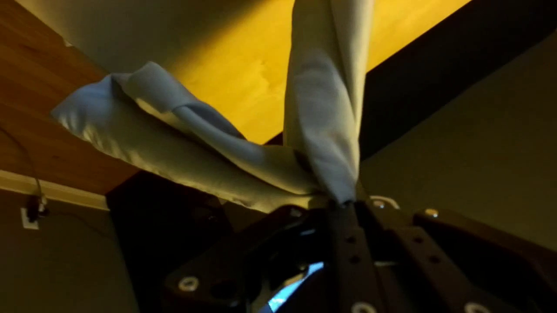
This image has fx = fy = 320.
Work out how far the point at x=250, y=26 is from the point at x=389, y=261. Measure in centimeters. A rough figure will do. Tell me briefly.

About 29 cm.

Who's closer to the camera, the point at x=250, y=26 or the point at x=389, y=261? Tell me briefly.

The point at x=389, y=261 is closest.

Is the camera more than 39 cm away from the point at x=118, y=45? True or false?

False.

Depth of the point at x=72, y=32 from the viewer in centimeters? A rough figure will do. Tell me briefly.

Maybe 24 cm.

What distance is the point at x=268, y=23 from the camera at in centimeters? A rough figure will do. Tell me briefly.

It's about 33 cm away.

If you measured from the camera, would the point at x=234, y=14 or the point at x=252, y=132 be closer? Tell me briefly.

The point at x=234, y=14 is closer.

